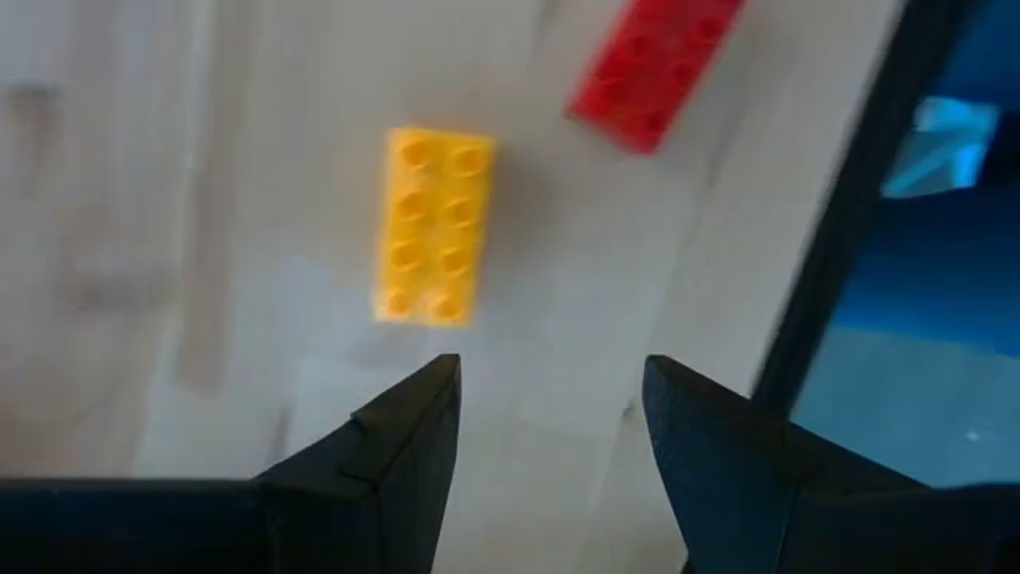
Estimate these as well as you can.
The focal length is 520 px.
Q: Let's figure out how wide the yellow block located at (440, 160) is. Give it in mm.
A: roughly 33 mm
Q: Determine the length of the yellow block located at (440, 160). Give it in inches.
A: Probably 2.5 in.
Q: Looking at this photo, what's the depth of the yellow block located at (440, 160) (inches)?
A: I'd say 6.3 in.
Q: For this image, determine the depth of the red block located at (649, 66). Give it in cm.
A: Its depth is about 15.8 cm.
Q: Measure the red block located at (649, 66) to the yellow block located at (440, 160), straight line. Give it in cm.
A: That's roughly 7.1 cm.
